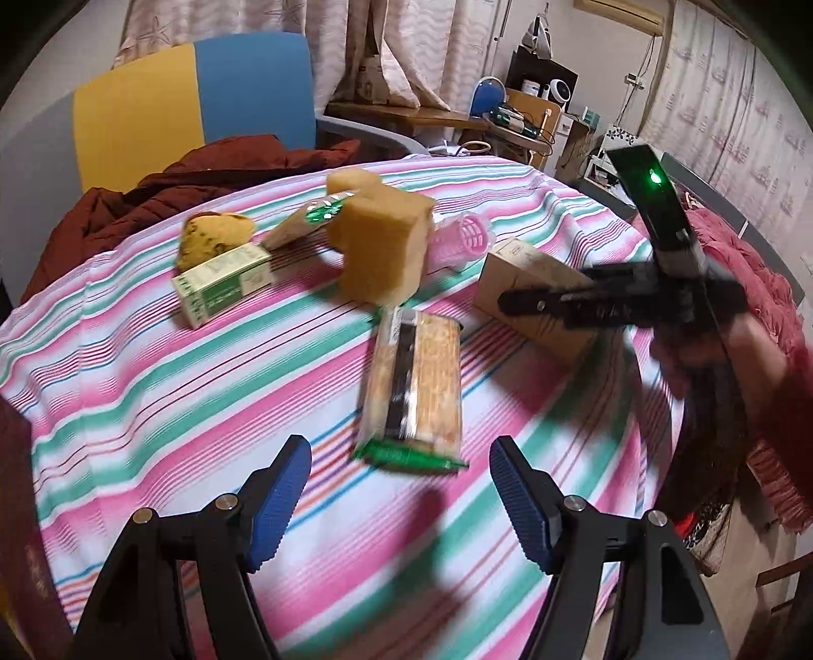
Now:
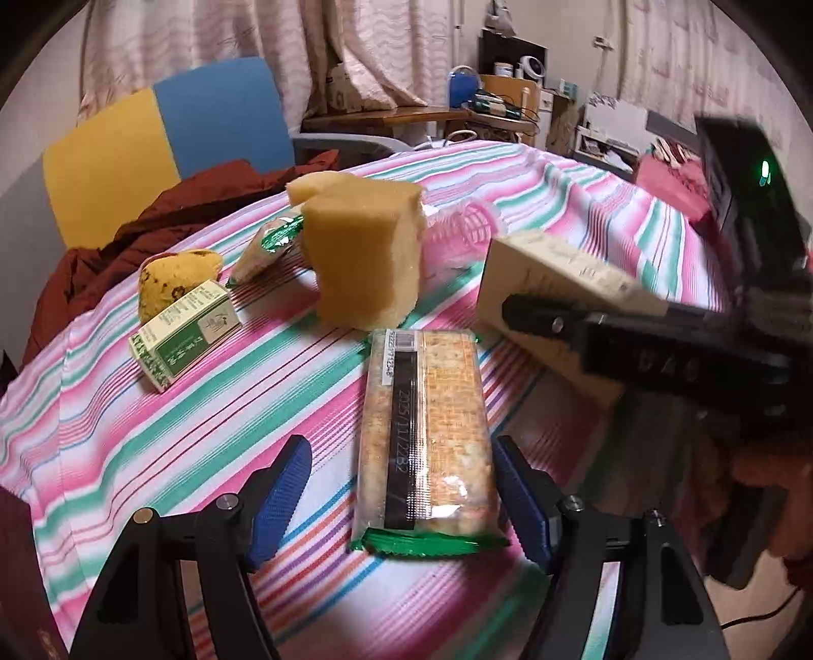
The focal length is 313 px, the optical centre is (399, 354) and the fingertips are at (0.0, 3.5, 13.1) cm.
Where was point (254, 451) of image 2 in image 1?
[280, 382]
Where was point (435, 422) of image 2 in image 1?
[425, 375]
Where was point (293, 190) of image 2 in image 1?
[331, 180]
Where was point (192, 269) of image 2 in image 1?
[233, 230]
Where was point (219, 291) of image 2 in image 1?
[261, 253]
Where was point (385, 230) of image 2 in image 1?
[403, 230]
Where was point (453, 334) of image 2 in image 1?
[444, 318]
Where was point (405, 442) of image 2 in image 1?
[402, 385]
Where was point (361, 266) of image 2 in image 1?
[384, 255]
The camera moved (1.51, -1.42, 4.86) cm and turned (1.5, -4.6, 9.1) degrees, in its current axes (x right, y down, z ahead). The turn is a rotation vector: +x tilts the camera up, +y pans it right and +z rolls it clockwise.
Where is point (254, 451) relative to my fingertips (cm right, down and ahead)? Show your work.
Same point in image 1: (280, 382)
Lens distortion: too large to triangulate
Depth ≈ 12.7 cm
Right of the camera ≈ -6.6 cm
Down from the camera ≈ 4.4 cm
Offset = (right, down, depth) − fingertips = (-6.6, 4.4, 12.7) − (0.0, 3.5, 13.1) = (-6.6, 0.9, -0.4) cm
Between the fingers? no
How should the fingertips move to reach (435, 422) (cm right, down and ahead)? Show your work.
Same point in image 1: (425, 375)
Lens distortion: small
With the camera's turn undone = (425, 375) rotated by (-1.5, 4.6, -9.1) degrees = (454, 377)
Parallax in y = 377 − 422 = -45 px
Pixels from centre = 377 − 354 = 23 px
Depth = (focal length × move down − pixels from centre × move ahead) / parallax = (313 × (-1.42) − 23 × 4.86) / (-45) = (-444.46 − 111.78) / (-45) = -556.24 / (-45) = 12.4 cm
Right of the camera = (x − centre x) × depth / focal length = (435 − 399) × 12.4 / 313 = 1.4 cm
Down from the camera = (y − centre y) × depth / focal length = (422 − 354) × 12.4 / 313 = 2.7 cm
Offset = (right, down, depth) − fingertips = (1.4, 2.7, 12.4) − (0.0, 3.5, 13.1) = (1.4, -0.8, -0.7) cm
Between the fingers? yes
